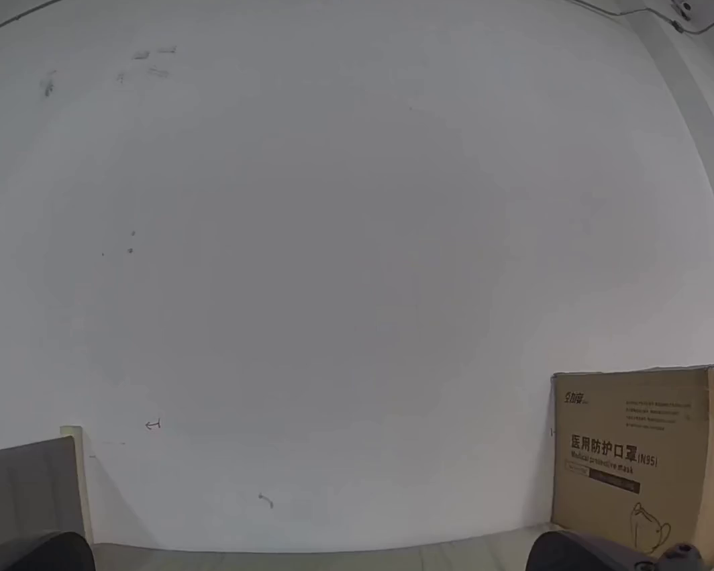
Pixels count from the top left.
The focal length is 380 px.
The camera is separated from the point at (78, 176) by 111.4 cm.
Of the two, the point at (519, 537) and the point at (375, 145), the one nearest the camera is the point at (519, 537).
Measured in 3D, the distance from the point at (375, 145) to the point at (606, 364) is 108.9 cm.
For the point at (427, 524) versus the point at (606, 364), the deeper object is the point at (606, 364).
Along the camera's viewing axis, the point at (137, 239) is 107.7 cm out.
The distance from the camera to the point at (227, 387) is 99.7 cm.
